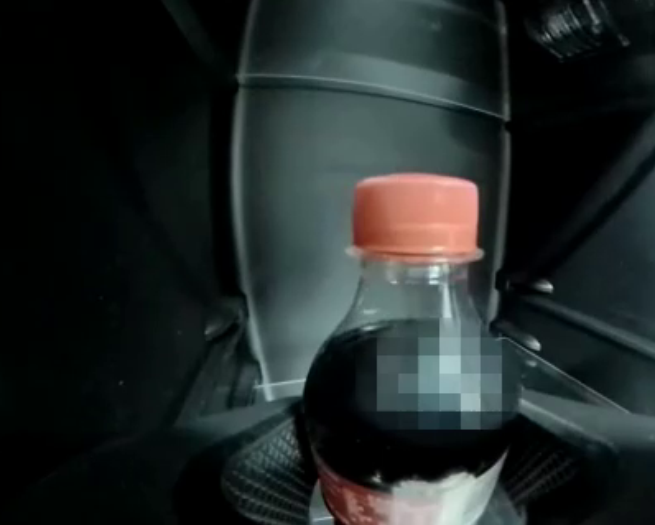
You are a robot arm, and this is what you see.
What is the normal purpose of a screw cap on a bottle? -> Sealing the bottle.
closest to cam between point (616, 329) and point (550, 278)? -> point (616, 329)
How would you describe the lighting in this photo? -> Dim, with very dark areas at the sides.
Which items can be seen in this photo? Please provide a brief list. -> A capped bottle of dark liquid, black textured gripper fingers, and a dark panelled surface.
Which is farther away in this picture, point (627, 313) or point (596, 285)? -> point (596, 285)
